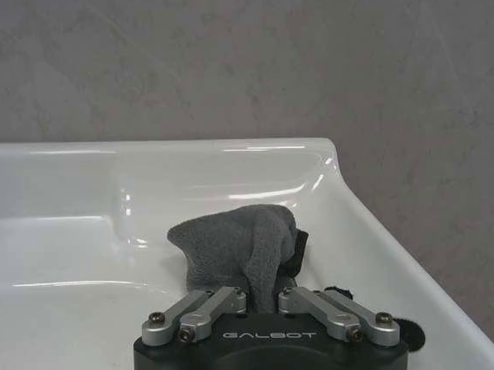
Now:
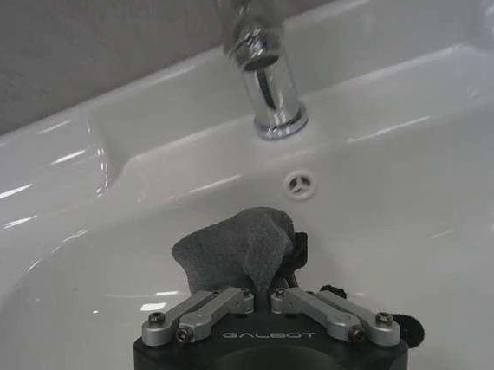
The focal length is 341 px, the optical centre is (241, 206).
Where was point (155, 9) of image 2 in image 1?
out of view
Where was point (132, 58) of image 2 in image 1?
out of view
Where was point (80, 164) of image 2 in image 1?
out of view
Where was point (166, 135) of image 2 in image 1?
out of view
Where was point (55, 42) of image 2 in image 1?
out of view
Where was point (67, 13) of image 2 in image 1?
out of view
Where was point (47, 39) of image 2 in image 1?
out of view
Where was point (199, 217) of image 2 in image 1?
out of view
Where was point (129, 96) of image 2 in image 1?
out of view
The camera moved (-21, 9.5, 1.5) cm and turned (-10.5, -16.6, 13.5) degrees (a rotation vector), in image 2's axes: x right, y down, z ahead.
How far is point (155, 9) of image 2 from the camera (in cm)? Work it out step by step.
Match in image 1: out of view, so can't triangulate
Depth ≈ 31.3 cm
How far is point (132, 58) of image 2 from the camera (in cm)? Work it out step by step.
Match in image 1: out of view, so can't triangulate
Depth ≈ 33.6 cm
